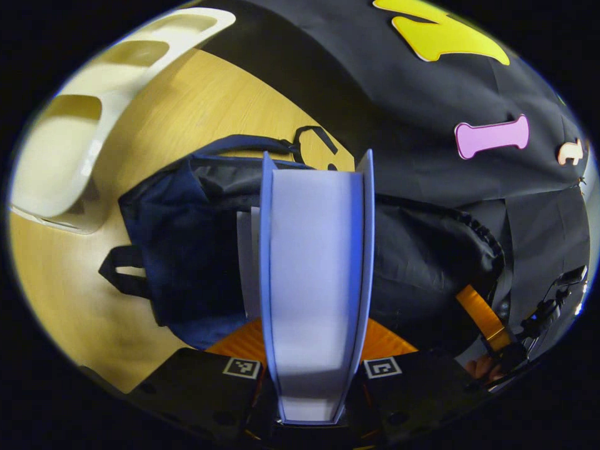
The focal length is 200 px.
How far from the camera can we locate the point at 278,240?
0.08m

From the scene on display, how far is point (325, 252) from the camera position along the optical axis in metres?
0.08

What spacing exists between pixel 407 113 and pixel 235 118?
38.4 cm

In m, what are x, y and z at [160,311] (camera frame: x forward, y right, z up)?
(0.159, -0.158, -0.107)

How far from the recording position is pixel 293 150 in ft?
1.17

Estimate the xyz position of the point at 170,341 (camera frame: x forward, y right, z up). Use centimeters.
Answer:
(17.2, -17.2, -16.9)

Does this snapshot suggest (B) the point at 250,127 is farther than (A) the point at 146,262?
Yes

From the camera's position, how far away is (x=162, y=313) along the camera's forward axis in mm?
161

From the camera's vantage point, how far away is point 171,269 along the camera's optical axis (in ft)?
0.60

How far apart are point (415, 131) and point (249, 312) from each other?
1.974 ft

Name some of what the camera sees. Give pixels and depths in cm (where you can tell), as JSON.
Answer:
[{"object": "wooden table", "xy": [205, 106], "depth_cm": 24.6}, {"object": "book", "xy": [315, 282], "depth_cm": 7.7}, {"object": "schoolbag", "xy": [430, 263]}, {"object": "white bookshelf", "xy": [80, 125]}]

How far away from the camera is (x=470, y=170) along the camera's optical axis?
45.8 centimetres

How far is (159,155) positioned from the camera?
0.20m

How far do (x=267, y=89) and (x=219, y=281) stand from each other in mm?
463

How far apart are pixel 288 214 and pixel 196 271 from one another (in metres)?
0.19

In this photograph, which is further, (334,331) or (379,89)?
(379,89)

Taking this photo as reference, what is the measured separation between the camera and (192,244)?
0.681ft

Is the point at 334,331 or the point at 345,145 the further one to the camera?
the point at 345,145
